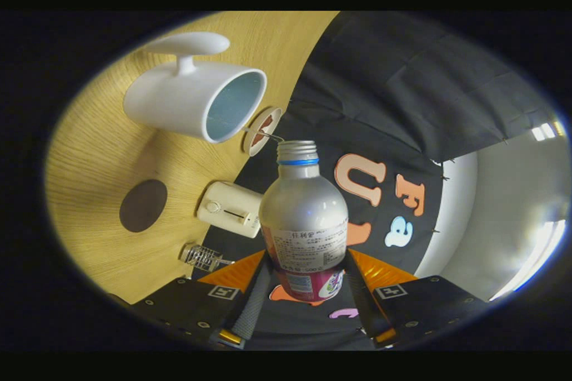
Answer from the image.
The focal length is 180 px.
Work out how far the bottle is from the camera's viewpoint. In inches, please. 4.1 inches.
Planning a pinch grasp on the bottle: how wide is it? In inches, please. 2.2 inches.
